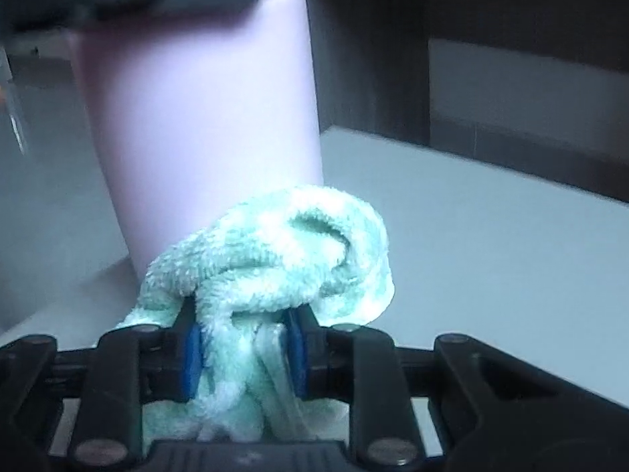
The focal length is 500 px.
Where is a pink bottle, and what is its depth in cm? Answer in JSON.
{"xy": [203, 112], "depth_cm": 14.0}
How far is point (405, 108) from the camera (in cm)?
129.1
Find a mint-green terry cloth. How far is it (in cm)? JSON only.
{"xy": [303, 245], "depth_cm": 11.8}
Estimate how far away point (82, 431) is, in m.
0.060
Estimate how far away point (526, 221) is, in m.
0.260
